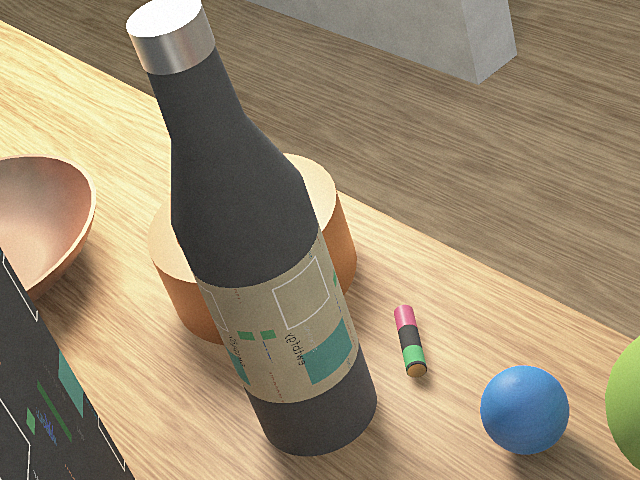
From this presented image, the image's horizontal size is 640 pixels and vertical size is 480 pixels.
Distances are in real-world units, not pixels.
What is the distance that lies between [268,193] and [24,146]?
1.409 feet

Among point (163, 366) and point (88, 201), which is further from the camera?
point (88, 201)

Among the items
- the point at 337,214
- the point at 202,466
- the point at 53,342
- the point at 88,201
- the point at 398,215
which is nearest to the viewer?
the point at 53,342

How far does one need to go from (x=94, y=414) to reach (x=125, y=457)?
58mm

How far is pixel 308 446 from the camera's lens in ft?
1.83

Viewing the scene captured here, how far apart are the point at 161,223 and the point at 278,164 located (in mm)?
190

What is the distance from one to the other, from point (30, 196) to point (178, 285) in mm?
201

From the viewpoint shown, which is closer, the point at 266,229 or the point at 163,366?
the point at 266,229

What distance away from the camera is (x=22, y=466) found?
1.414 feet

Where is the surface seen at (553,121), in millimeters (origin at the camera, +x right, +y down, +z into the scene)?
(401, -203, 1998)

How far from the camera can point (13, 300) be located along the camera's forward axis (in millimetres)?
479

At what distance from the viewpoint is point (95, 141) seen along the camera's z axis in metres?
0.83

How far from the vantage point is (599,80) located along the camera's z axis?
2052 millimetres

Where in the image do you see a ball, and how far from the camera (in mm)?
(524, 409), 507 mm

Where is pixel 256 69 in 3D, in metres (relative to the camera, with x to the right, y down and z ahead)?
(-0.130, -0.349, 2.385)

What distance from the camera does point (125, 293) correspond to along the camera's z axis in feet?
2.28

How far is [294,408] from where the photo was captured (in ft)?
1.78

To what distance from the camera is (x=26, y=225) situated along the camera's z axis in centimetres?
76.9
